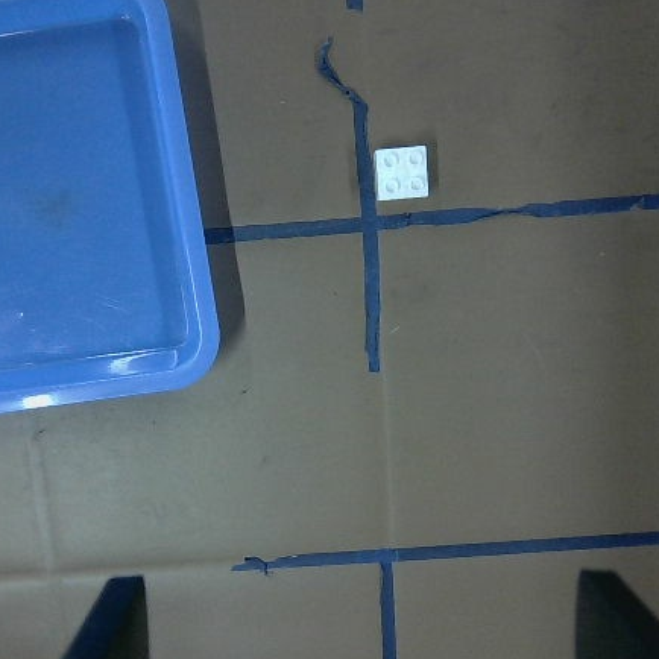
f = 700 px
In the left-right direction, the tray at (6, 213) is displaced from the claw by 214 mm left.
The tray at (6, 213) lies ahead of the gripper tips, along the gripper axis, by 324 mm.
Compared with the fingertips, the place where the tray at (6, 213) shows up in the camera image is higher.
